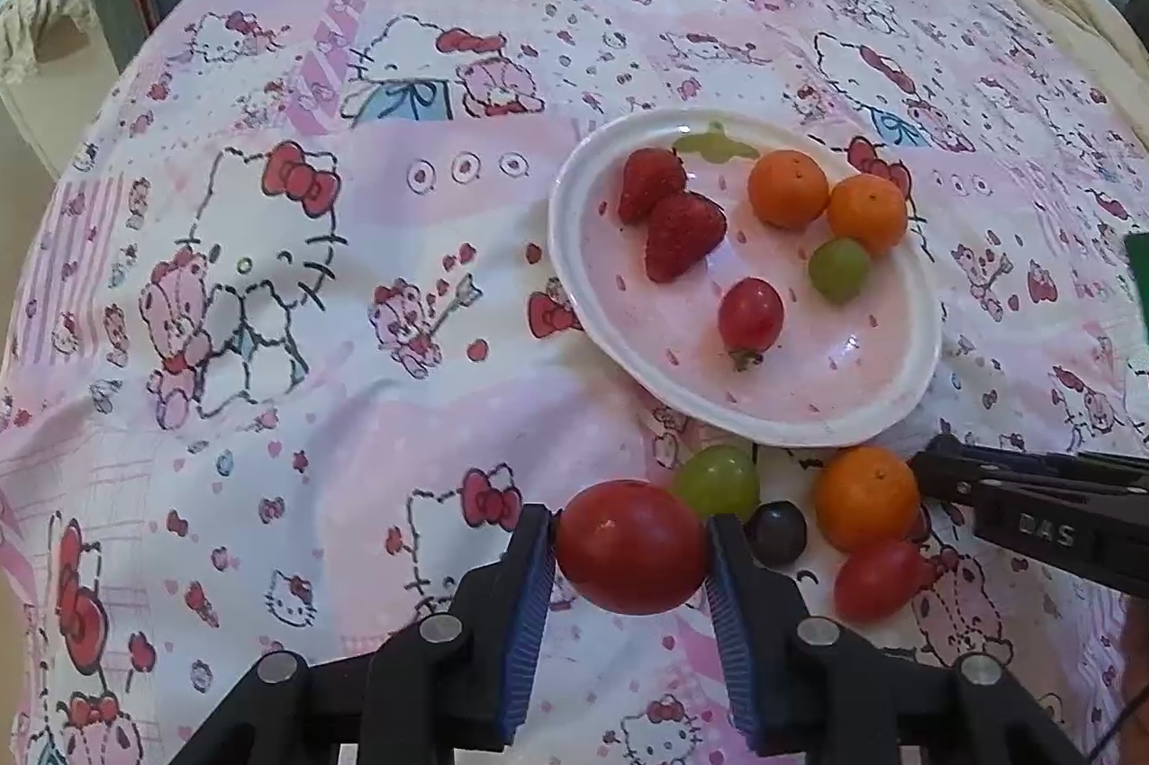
gripper aperture needed for the red cherry tomato at (630,544)?
(A) 0.6 cm
(B) 1.1 cm
(C) 3.1 cm
(D) 1.8 cm
Answer:
C
Farther one, the red cherry tomato at (630,544) or the strawberry at (685,223)?
(A) the strawberry
(B) the red cherry tomato
Answer:
A
How wide does the strawberry at (685,223) measure?
(A) 1.2 cm
(B) 4.1 cm
(C) 0.6 cm
(D) 2.2 cm
Answer:
B
Depth to the green grape at (715,480), please.
(A) 36.6 cm
(B) 19.0 cm
Answer:
B
